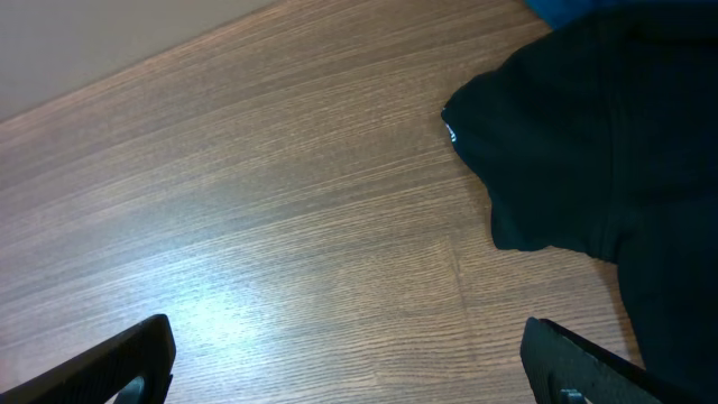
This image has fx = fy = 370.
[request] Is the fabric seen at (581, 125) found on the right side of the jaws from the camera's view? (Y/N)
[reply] Y
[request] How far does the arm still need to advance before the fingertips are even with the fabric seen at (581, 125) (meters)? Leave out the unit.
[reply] 0.187
